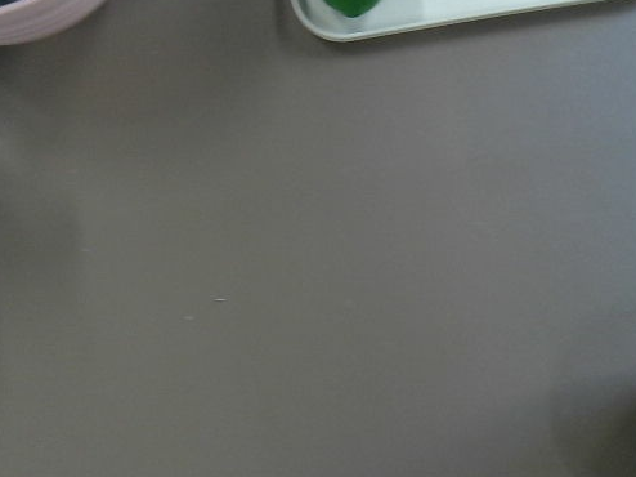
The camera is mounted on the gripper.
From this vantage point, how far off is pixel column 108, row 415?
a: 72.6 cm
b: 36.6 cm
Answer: b
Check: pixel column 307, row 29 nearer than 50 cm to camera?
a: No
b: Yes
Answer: b
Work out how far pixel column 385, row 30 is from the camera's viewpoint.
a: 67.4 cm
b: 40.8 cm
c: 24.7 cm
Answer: b
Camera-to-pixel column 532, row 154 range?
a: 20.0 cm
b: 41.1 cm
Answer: b
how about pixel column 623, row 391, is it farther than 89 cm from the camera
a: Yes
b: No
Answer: b
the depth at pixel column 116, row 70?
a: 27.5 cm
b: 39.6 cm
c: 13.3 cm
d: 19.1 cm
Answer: b
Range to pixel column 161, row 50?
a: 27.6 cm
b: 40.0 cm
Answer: b
